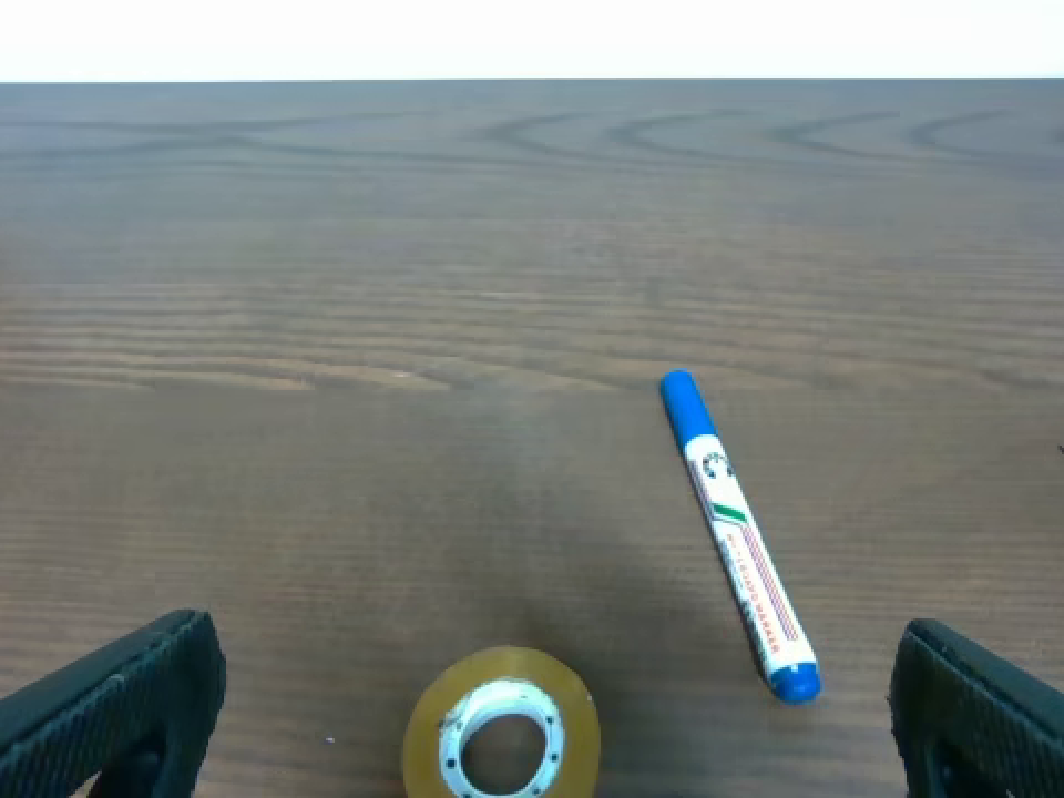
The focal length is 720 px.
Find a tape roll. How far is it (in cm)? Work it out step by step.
Pixel: (504, 683)
Edges: (408, 722), (597, 722)
Apparent size = 597 - 408 = 189 px
Actual size ~ 5.4 cm
Depth = focal length * actual size / apparent size = 720 * 5.4 / 189 = 20.6 cm
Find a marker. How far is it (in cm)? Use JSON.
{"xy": [783, 652], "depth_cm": 22.4}
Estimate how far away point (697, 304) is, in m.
0.365
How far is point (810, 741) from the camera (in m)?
0.218
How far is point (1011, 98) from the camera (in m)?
0.531
